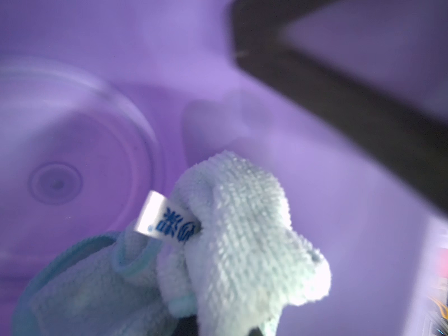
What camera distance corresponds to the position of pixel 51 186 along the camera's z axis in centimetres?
9.1

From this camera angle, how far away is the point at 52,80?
0.075 m

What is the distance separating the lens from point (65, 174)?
9.2 cm

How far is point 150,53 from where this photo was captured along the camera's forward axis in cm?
6.5

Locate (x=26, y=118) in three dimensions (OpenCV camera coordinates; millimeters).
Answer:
(-83, -20, 77)

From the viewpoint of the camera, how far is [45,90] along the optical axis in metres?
0.076

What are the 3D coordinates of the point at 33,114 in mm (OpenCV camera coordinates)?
(-81, -21, 78)

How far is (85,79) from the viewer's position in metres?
0.077

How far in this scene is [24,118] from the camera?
0.253 feet

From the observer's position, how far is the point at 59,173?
90 mm

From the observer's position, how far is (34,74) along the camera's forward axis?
0.234 ft
